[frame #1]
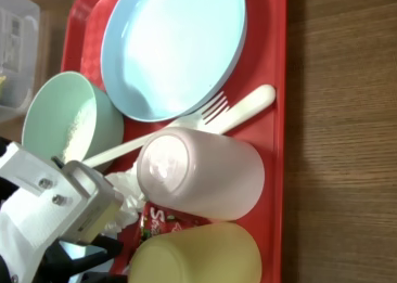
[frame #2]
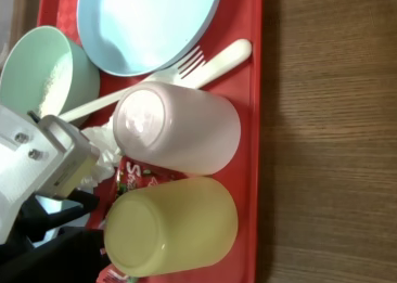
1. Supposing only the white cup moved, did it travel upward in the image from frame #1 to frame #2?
yes
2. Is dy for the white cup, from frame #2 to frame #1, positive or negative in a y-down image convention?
positive
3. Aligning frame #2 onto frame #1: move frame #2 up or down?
down
